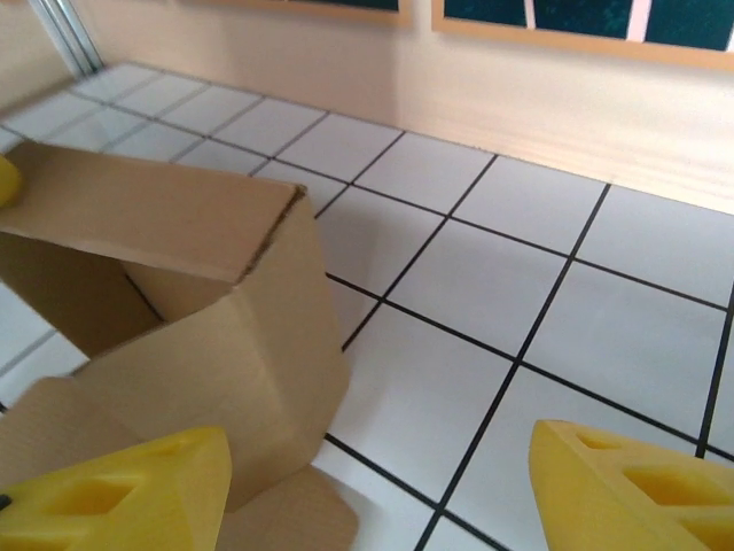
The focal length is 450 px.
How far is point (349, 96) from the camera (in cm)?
48.0
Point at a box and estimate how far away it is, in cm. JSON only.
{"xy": [179, 274], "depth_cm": 15.3}
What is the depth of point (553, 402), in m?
0.258
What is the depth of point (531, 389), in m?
0.265
